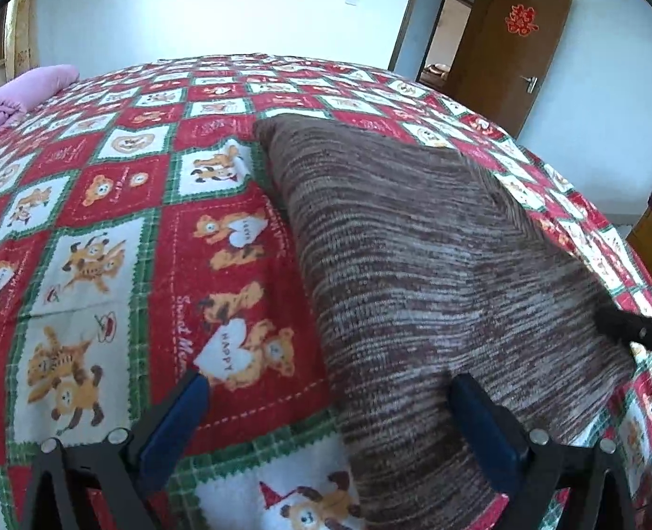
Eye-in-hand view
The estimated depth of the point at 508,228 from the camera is one hundred eighty millimetres.
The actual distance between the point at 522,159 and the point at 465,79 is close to two thousand three hundred sixty-six millimetres.
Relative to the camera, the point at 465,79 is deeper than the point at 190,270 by one thousand nine hundred twenty-eight millimetres.
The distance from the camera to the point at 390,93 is five hundred eighty-three millimetres.
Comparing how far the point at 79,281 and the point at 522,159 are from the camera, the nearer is the point at 79,281.
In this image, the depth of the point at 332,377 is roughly ninety millimetres.
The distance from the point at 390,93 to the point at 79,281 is six hundred eighty-four millimetres.
